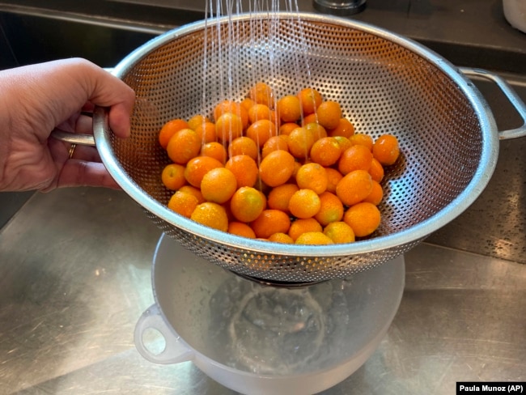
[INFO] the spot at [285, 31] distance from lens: 61.3 cm.
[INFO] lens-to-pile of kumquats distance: 54.4 cm.
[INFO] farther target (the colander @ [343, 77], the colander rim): The colander.
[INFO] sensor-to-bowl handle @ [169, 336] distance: 54.5 cm.
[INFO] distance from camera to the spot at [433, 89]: 57.2 cm.
